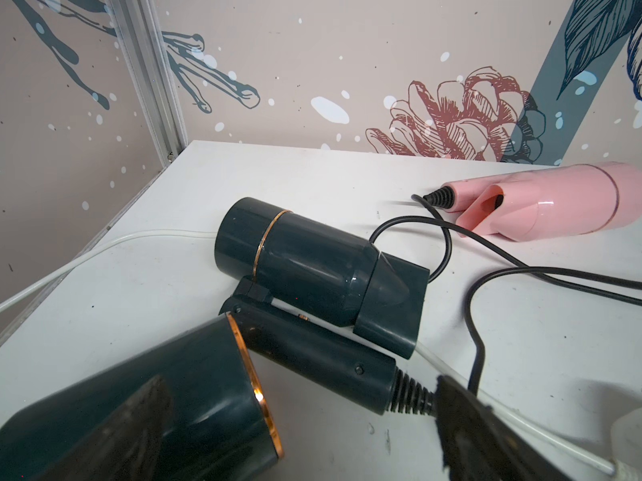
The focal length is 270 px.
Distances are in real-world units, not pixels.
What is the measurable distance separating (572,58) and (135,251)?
57.7cm

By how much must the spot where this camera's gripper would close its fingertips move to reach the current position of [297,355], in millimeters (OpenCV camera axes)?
(-7, 20, 77)

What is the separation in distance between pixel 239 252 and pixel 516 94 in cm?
44.5

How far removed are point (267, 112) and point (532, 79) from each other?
0.379 meters

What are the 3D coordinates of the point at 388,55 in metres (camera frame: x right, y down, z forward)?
(0.091, -0.241, 0.381)

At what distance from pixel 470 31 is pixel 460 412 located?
0.436 meters

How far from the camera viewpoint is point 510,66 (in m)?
0.385

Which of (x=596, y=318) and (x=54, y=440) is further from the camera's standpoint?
(x=596, y=318)

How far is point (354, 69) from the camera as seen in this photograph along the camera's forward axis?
1.284ft

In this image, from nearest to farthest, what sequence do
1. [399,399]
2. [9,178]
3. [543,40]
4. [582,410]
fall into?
[399,399] < [582,410] < [9,178] < [543,40]

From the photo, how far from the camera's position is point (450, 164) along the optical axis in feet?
1.366

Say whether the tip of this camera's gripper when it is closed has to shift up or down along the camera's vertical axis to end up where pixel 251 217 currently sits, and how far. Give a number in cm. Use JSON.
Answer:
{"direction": "up", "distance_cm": 6.6}

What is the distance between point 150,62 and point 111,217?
219 millimetres

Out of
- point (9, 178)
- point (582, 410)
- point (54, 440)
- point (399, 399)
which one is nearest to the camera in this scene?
point (54, 440)

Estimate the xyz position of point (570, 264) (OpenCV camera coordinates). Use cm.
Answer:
(24.1, 2.2, 28.5)

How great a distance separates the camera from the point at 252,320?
181 mm

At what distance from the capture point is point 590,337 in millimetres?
231

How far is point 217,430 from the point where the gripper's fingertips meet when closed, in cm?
4.3

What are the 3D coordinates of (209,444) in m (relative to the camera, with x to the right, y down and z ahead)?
(-0.045, 0.077, 0.106)

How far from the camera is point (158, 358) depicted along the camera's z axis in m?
0.122

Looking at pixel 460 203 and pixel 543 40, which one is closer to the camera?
pixel 460 203

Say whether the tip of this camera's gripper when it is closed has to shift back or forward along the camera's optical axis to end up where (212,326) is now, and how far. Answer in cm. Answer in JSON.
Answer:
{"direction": "forward", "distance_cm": 3.9}

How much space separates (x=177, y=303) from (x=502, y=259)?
310 millimetres

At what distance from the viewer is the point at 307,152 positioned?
1.386 feet

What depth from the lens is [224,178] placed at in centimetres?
35.8

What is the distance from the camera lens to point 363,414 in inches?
6.97
